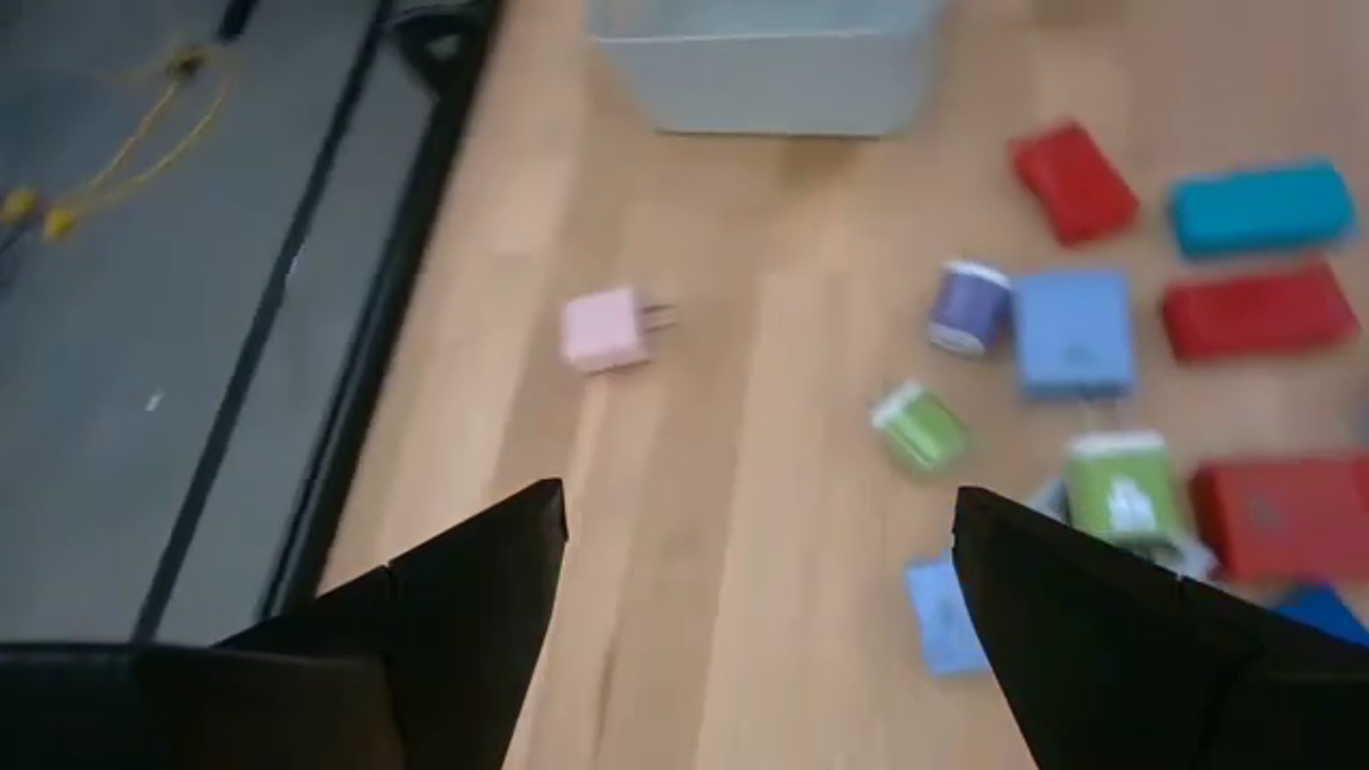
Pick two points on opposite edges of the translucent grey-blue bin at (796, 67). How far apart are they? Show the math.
Physical size ≈ 17.7 cm
Edge pixels: (619, 68), (937, 68)
Size in the image = 937 - 619 = 318 px
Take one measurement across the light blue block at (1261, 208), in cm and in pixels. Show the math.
Physical size ≈ 3.7 cm
Edge pixels: (1255, 170), (1268, 248)
Size in the image = √((1268 - 1255)² + (248 - 170)²) = 79 px
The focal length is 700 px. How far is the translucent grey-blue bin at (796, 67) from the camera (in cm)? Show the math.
Distance = focal length × physical size / size in the image = 700 × 17.7 / 318 = 39.0 cm
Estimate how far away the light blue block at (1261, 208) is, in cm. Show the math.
Distance = focal length × physical size / size in the image = 700 × 3.7 / 79 = 32.8 cm
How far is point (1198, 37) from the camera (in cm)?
37.1
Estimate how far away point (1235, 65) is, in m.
0.360
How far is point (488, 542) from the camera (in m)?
0.082
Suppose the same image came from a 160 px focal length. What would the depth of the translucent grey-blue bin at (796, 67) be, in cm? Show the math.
Distance = focal length × physical size / size in the image = 160 × 17.7 / 318 = 8.9 cm
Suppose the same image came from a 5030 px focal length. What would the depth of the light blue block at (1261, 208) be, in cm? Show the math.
Distance = focal length × physical size / size in the image = 5030 × 3.7 / 79 = 235.6 cm
